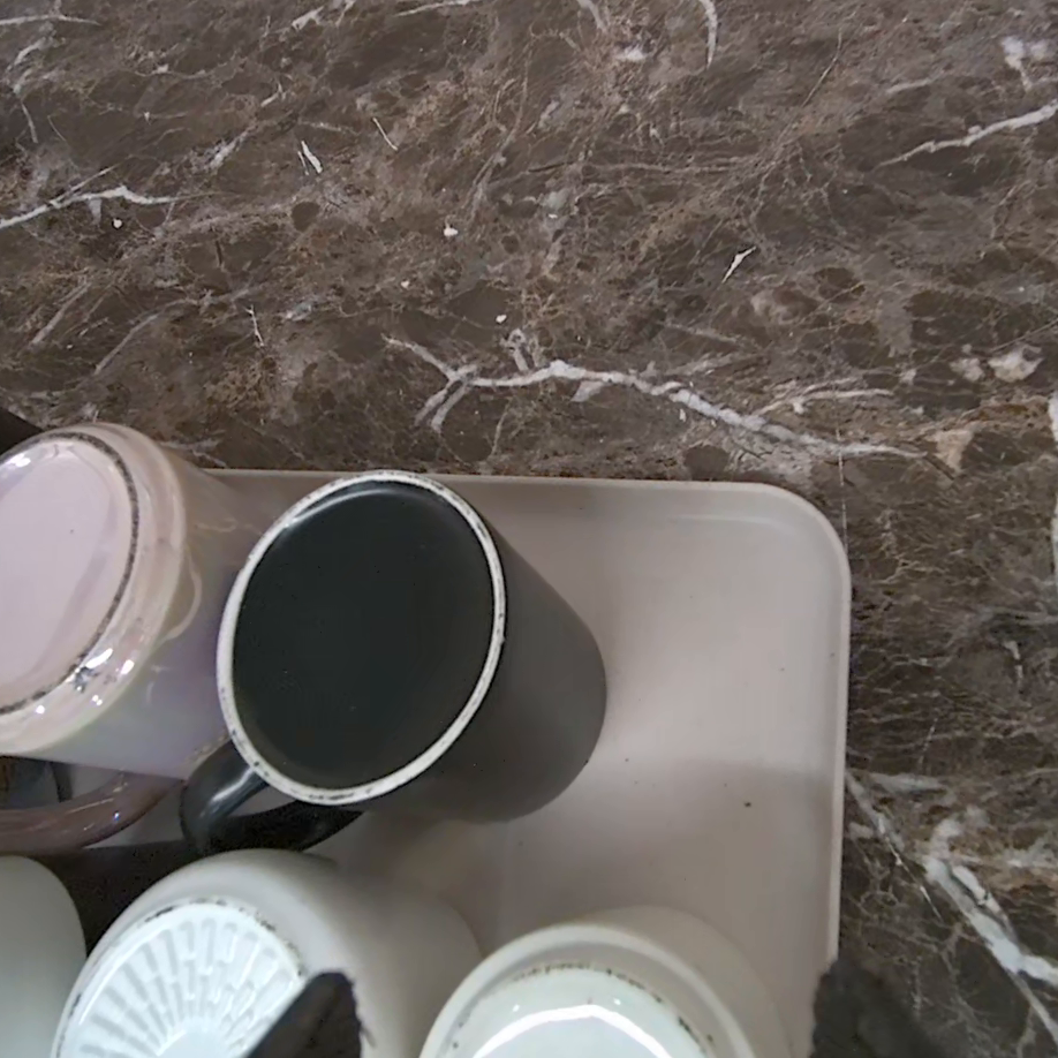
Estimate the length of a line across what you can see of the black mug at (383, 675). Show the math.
Real span ≈ 8.1 cm
Edges: (356, 476), (402, 810)
Span in the image = √((402 − 356)² + (810 − 476)²) = 337 px
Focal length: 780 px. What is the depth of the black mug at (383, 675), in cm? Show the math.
Distance from the camera = focal length × real span / span in the image = 780 × 8.1 / 337 = 18.7 cm
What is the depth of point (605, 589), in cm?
27.8
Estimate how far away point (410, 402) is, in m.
0.334
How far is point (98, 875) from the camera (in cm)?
23.1
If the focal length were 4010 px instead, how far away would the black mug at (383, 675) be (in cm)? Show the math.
Distance from the camera = focal length × real span / span in the image = 4010 × 8.1 / 337 = 96.4 cm
